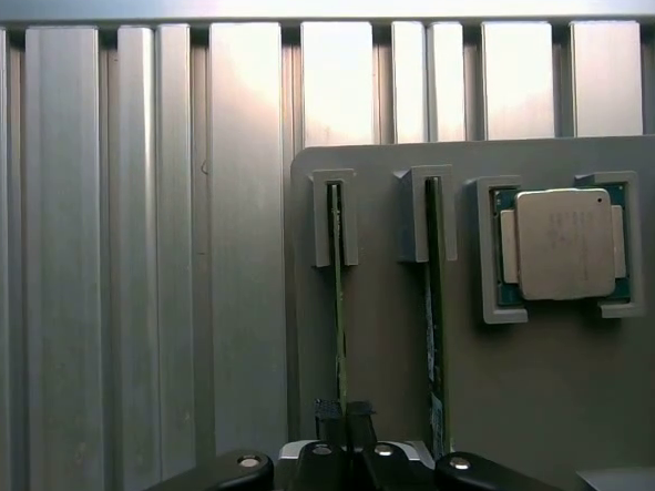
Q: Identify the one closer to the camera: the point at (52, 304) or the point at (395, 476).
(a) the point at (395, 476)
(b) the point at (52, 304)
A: (a)
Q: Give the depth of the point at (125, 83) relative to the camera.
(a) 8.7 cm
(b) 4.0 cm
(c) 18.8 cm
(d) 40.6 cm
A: (c)
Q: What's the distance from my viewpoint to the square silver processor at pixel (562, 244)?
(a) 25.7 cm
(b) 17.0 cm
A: (b)
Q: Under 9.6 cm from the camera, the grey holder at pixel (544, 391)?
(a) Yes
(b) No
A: (b)
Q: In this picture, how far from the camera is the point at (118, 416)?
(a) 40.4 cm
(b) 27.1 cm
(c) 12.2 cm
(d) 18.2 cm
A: (d)
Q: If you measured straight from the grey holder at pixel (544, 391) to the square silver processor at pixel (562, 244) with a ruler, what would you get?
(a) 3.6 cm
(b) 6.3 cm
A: (b)
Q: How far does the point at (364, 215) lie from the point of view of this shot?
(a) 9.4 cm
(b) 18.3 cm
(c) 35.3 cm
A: (b)
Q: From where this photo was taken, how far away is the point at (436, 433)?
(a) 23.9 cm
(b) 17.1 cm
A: (b)
